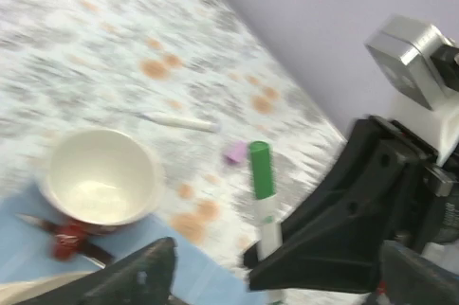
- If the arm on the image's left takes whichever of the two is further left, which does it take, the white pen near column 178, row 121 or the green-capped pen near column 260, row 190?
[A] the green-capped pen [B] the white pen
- B
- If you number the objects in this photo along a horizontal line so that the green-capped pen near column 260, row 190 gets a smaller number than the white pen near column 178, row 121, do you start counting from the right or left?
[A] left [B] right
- B
